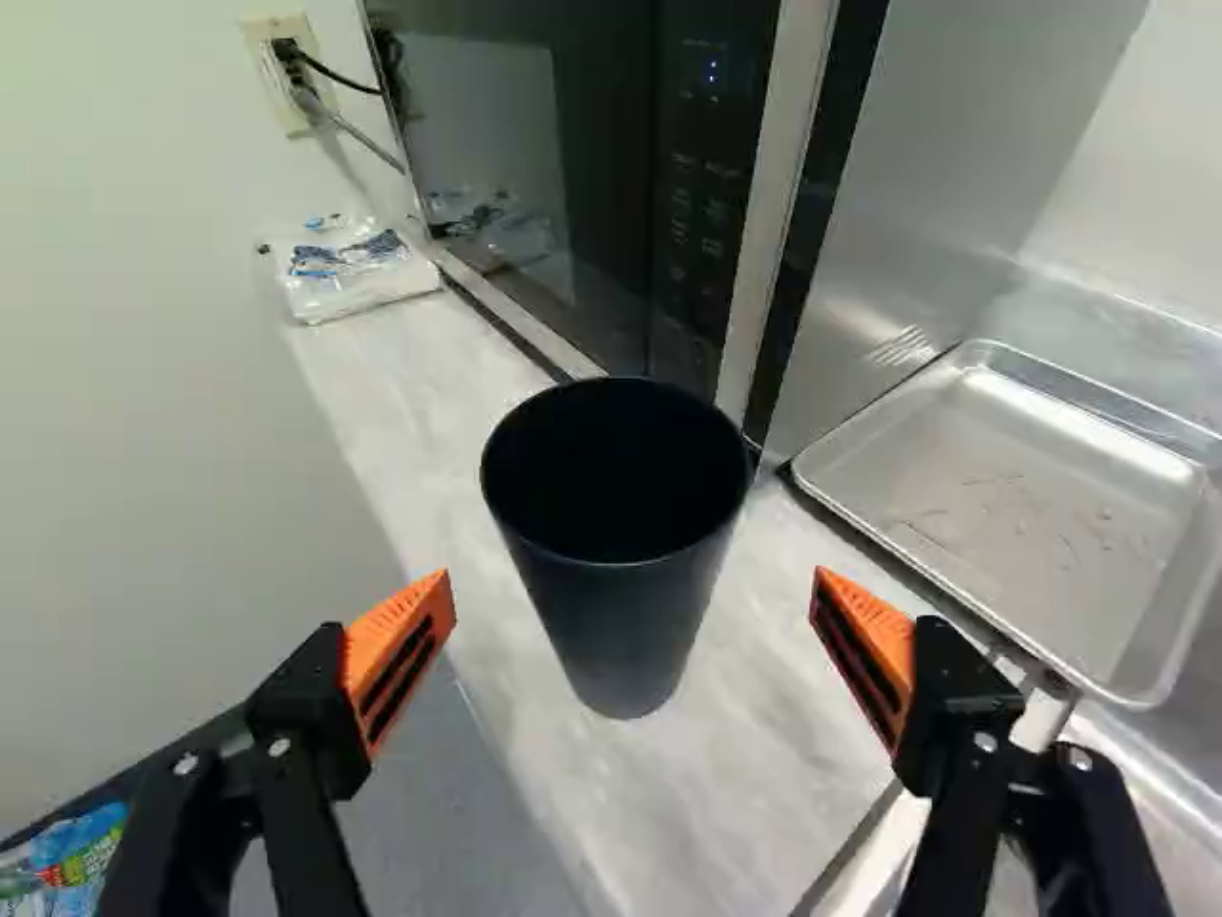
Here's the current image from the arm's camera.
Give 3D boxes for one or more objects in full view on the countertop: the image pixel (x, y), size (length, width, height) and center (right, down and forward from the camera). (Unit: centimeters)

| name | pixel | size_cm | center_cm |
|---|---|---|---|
| black cup | [615, 503] | [8.8, 8.7, 16.6] | [0.6, 5.7, 21.3] |

